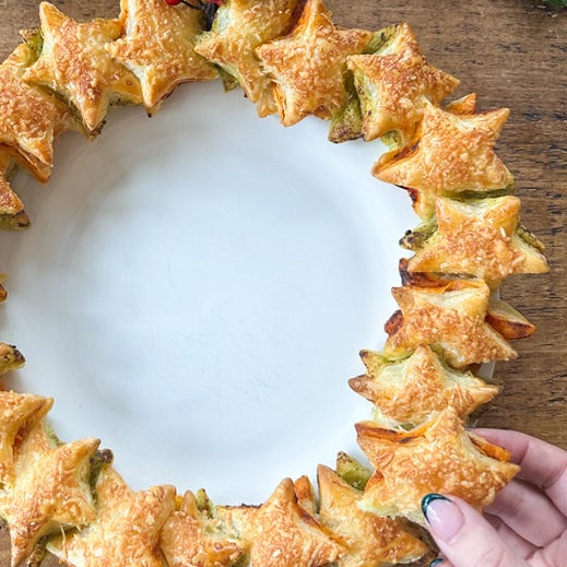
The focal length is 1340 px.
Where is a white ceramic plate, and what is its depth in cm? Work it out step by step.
Location: (202, 290)
Edge pixels: (61, 437), (353, 142)
Size in pixels = √((353 − 61)² + (437 − 142)²) = 415 px
Physical size ≈ 19.8 cm
Distance from the camera = focal length × physical size / size in pixels = 1340 × 19.8 / 415 = 63.9 cm
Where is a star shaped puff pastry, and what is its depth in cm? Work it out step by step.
Location: (429, 465)
Edge pixels: (375, 468), (516, 464)
Size in pixels = √((516 − 375)² + (468 − 464)²) = 141 px
Physical size ≈ 6.0 cm
Distance from the camera = focal length × physical size / size in pixels = 1340 × 6.0 / 141 = 57.0 cm
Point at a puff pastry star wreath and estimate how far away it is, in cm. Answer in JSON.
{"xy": [397, 378], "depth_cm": 59.5}
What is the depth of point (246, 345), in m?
0.642
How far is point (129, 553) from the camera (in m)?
0.581
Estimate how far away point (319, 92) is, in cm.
59.7
